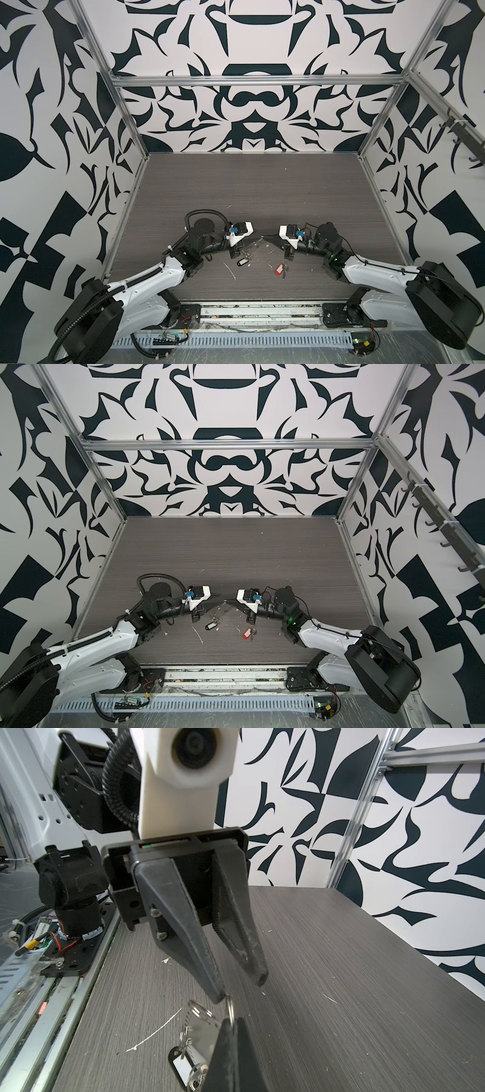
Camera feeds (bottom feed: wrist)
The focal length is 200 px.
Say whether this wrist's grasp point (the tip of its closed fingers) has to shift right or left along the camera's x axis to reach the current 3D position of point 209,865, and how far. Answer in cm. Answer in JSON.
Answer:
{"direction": "left", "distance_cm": 2.0}

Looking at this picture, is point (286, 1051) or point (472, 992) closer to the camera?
point (286, 1051)

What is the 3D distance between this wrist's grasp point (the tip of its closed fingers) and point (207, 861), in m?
0.09

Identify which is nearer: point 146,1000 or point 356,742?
point 146,1000

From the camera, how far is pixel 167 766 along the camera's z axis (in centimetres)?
8.3

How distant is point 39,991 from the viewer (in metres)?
0.28

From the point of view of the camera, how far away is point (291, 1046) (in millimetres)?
274

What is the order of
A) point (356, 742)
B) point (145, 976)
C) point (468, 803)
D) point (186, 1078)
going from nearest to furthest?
point (186, 1078), point (145, 976), point (468, 803), point (356, 742)

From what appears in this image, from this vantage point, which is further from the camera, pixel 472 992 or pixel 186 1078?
pixel 472 992

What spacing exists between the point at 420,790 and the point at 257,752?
448mm

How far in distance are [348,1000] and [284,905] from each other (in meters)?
0.31

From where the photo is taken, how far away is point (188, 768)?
89 millimetres

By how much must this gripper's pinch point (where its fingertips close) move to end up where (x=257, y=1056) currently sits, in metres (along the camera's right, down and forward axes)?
(0.022, 0.121, 0.162)

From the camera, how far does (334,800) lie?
69.1cm

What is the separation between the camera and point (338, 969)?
41.9 centimetres

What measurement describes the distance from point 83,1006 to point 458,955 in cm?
73.2

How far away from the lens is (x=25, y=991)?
0.894ft

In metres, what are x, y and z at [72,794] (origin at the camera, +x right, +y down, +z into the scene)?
(-0.170, -0.108, 0.198)

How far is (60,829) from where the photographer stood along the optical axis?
0.28 metres

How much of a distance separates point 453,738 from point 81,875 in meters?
0.83

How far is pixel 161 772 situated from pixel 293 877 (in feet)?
2.51

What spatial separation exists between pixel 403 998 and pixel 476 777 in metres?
0.47

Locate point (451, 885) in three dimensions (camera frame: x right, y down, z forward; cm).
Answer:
(48.4, -5.4, 48.6)

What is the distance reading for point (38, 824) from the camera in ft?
0.90

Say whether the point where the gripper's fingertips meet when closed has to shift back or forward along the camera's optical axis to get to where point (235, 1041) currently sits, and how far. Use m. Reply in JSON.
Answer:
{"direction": "back", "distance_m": 0.018}

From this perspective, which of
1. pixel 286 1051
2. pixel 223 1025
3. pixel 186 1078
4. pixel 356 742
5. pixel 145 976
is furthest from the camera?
pixel 356 742

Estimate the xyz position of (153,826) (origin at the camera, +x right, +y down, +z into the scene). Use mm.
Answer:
(-54, -47, 122)
